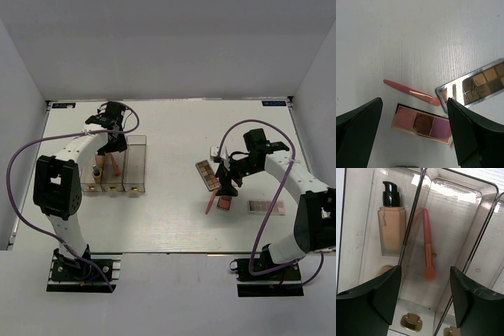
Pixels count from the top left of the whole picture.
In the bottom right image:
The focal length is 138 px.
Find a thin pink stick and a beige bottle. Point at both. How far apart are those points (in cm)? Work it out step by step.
Thin pink stick: pixel (427, 250), depth ≈ 21.5 cm
Beige bottle: pixel (392, 227), depth ≈ 18.7 cm
Gap in the image plane ≈ 5.7 cm
Depth gap = 21.5 − 18.7 = 2.8 cm
Total distance = √(gap in the image plane² + depth gap²) = √(5.7² + 2.8²) = 6.4 cm
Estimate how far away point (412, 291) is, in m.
0.258
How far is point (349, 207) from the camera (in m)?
0.216
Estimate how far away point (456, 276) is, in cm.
11.1
